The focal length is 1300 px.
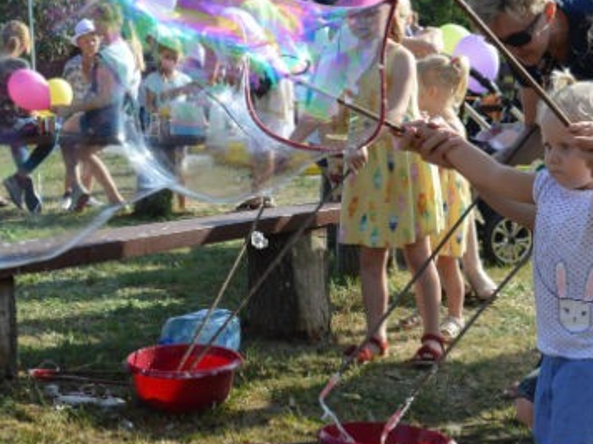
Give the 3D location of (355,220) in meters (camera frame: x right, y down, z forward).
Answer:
(0.24, -0.01, 5.22)

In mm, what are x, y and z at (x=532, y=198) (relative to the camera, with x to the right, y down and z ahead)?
(590, -58, 3236)

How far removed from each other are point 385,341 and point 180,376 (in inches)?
49.7

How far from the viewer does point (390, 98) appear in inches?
167

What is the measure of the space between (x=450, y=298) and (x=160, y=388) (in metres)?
1.83

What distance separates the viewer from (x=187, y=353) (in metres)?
4.40

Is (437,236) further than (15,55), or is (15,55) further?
(437,236)

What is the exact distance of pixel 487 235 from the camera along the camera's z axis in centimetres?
740

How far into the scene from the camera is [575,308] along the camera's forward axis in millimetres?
2983

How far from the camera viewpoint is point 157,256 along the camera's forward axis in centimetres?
788

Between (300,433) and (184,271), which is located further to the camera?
(184,271)

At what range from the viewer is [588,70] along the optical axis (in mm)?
4107

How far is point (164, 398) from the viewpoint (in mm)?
4313

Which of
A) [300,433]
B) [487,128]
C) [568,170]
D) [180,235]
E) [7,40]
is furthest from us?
[487,128]

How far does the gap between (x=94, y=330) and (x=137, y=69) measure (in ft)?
7.60

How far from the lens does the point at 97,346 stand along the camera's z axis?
5436mm

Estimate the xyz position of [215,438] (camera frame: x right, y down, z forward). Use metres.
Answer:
(-0.25, 0.69, 4.16)

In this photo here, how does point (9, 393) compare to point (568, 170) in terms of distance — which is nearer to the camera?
point (568, 170)

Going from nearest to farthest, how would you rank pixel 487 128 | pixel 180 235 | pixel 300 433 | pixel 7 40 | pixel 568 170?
pixel 568 170
pixel 7 40
pixel 300 433
pixel 180 235
pixel 487 128

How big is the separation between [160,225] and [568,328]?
2684 mm

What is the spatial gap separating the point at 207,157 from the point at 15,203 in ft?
1.79

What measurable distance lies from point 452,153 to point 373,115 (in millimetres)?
211

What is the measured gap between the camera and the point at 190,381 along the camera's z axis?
14.0 ft
